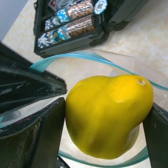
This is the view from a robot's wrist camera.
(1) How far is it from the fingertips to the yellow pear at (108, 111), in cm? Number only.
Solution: 4.1
